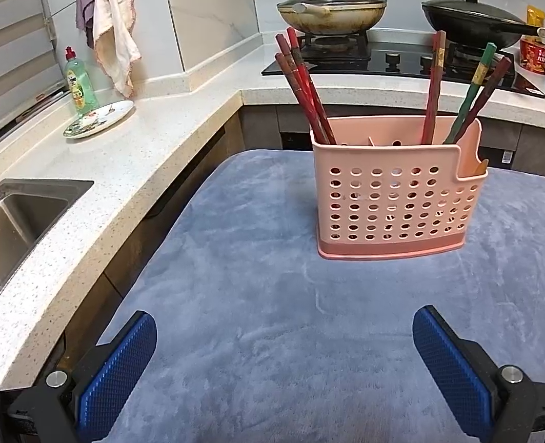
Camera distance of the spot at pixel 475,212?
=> 381 mm.
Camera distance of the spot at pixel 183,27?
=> 662 mm.
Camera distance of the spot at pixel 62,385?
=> 62 mm.
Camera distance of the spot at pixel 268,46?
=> 1068 mm.
